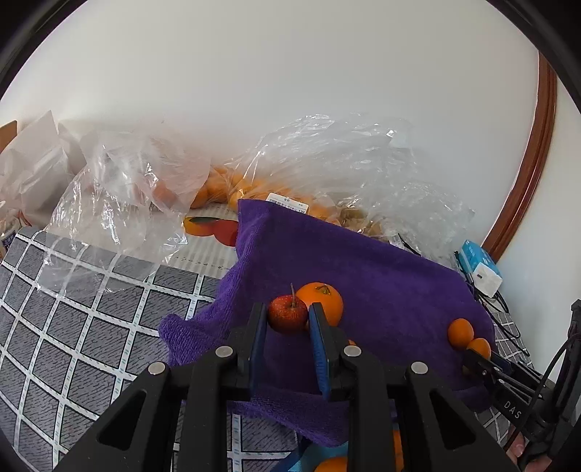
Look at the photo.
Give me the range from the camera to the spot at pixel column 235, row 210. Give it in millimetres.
298 mm.
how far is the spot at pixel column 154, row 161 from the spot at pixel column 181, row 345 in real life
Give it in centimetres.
21.4 cm.
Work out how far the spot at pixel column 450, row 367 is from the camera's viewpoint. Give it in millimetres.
175 mm.
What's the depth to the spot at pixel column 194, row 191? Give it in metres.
0.220 m.
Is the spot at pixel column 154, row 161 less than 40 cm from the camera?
Yep.
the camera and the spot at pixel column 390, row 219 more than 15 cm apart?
Yep.
